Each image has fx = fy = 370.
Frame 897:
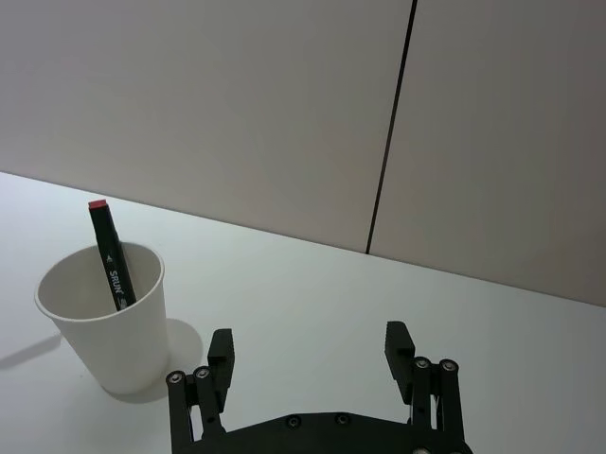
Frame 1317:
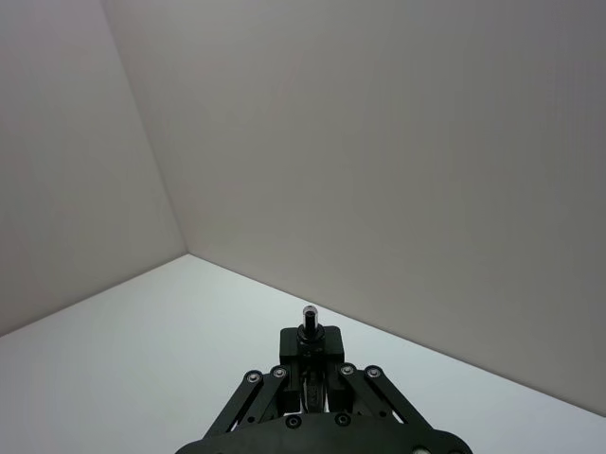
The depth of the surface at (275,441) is 9.4 centimeters.
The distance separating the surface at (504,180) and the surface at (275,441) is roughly 29.4 centimeters.
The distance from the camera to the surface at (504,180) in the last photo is 30.9 centimeters.
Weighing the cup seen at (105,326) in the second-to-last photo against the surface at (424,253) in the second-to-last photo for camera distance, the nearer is the cup seen at (105,326) in the second-to-last photo.
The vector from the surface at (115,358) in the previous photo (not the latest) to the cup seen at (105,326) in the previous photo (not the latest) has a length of 4.3 centimeters.
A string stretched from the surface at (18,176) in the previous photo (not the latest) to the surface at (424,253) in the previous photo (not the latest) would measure 66.8 centimeters.
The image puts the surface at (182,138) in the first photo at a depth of 48.9 centimeters.
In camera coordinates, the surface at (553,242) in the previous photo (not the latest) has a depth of 41.5 centimeters.
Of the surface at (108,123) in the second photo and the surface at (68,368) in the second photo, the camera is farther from the surface at (108,123) in the second photo.
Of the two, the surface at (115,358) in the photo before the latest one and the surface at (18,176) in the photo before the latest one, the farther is the surface at (18,176) in the photo before the latest one.
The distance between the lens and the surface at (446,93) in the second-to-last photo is 36.2 centimeters.
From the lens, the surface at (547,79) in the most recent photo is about 25.9 centimeters away.
